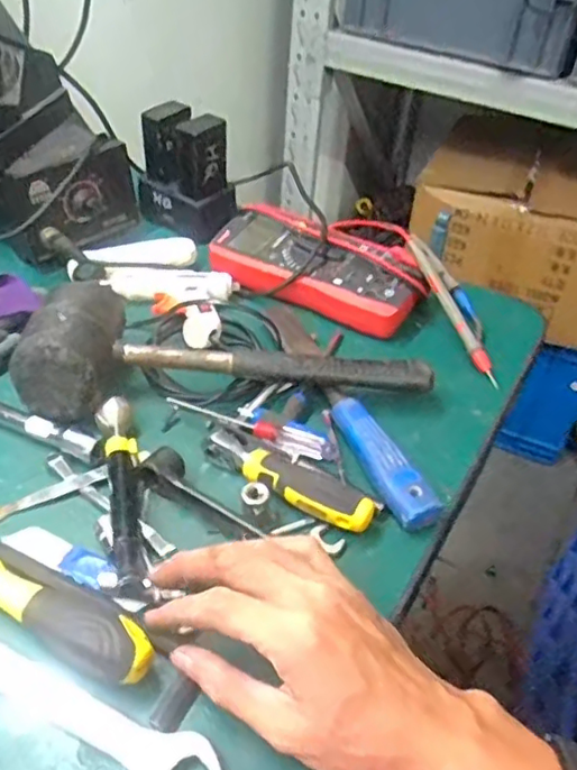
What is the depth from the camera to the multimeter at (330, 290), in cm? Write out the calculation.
Edges: (220, 230), (417, 305)
Actual span across the line of sight ≈ 18.6 cm
Span in the image = √((417 − 220)² + (305 − 230)²) = 211 px
Focal length ≈ 680 px
Distance = focal length × actual span ÷ span in the image = 680 × 18.6 ÷ 211 = 59.9 cm
